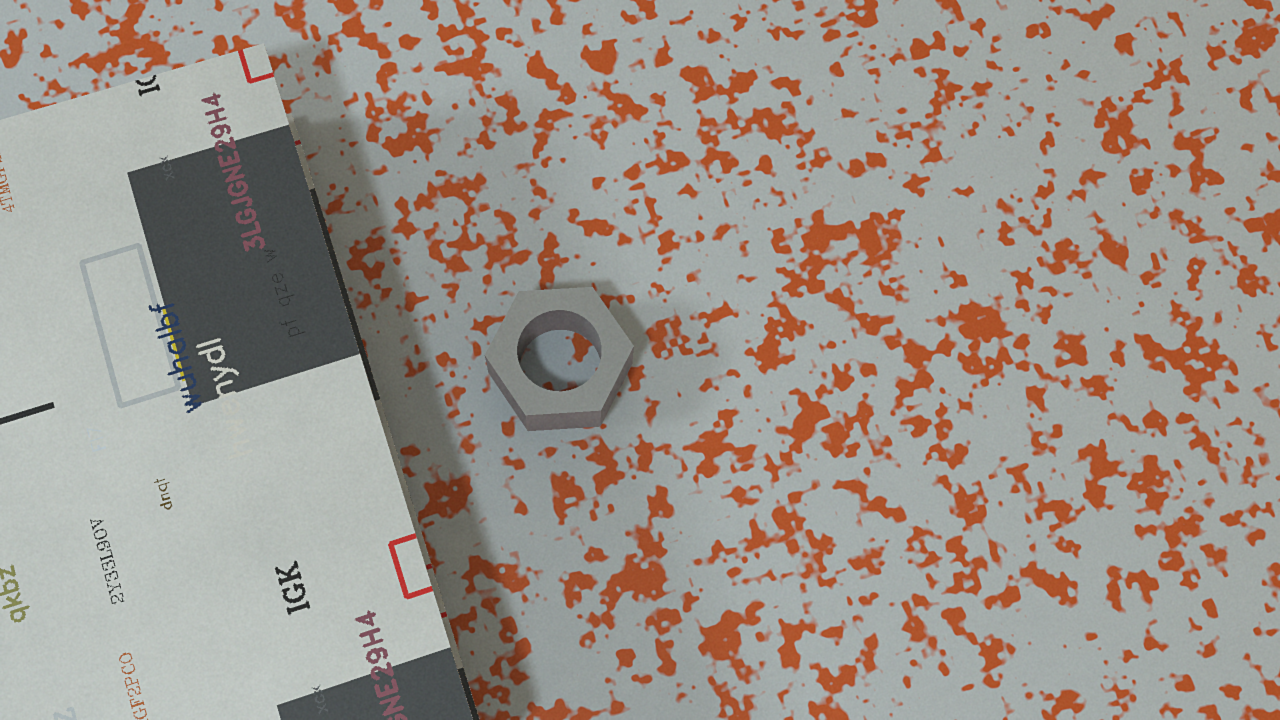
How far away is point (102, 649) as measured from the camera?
31.4cm

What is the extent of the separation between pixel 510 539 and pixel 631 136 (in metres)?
0.090

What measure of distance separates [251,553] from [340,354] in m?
0.040

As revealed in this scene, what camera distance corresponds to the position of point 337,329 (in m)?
0.331

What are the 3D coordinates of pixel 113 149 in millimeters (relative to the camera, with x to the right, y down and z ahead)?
(-100, -40, 340)

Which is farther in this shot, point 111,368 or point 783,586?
point 783,586

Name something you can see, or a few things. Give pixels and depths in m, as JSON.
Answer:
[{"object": "nut", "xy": [545, 318], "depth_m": 0.360}]

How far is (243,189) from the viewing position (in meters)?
0.338

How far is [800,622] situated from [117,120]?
0.540 feet

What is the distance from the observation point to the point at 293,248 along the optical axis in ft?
1.099

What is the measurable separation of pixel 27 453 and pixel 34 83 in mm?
97

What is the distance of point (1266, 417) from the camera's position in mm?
368

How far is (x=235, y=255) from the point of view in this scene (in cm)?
33.4

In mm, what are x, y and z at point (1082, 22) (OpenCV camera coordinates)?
(97, -74, 392)

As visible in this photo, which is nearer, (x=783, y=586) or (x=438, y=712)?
(x=438, y=712)

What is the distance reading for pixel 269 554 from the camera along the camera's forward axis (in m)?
0.319

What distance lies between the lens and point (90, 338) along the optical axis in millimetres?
329
